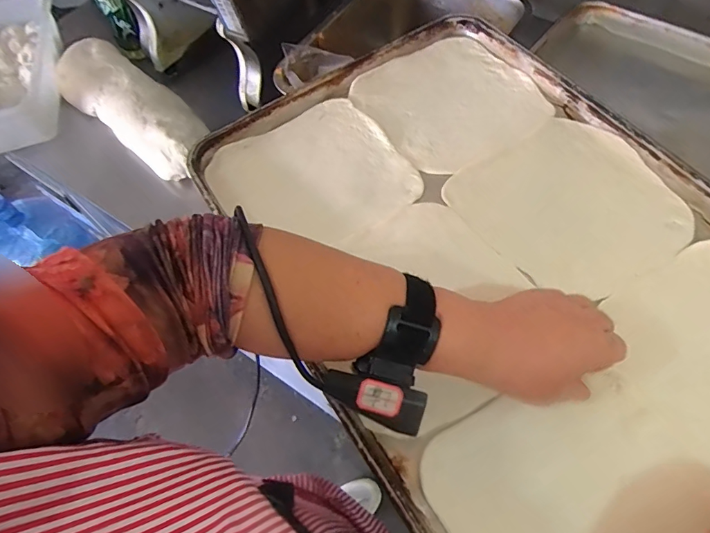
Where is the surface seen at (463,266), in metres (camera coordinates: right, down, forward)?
(0.102, 0.000, 0.432)

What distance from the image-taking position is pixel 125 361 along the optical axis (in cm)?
24.6

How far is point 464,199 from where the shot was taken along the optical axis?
0.470m

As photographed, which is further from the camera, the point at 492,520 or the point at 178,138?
the point at 178,138

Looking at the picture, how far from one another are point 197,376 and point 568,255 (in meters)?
1.229

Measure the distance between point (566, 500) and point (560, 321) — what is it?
0.445 feet

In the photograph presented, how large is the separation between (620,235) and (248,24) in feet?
1.795

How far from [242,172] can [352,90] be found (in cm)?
17.1

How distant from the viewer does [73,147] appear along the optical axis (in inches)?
36.68

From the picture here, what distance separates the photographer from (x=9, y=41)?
2.654 ft

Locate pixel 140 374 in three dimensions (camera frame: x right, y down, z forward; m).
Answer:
(-0.118, 0.059, 0.253)

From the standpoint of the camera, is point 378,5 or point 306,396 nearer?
point 378,5

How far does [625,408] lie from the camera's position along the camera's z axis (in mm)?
368

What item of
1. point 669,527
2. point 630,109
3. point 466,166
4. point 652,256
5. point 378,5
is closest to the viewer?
point 669,527

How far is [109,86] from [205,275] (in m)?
0.652

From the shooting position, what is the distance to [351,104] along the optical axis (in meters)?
0.544

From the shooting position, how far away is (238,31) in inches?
25.51

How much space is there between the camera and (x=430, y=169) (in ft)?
1.630

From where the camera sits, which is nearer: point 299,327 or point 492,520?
point 299,327

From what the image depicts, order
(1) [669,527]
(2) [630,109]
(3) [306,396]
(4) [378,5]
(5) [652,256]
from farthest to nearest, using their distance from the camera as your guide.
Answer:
(3) [306,396], (4) [378,5], (2) [630,109], (5) [652,256], (1) [669,527]

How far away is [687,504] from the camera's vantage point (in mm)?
330

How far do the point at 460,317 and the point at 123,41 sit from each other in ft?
2.876

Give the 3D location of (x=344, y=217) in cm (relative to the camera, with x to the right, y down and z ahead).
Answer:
(-1.1, -5.0, 46.8)
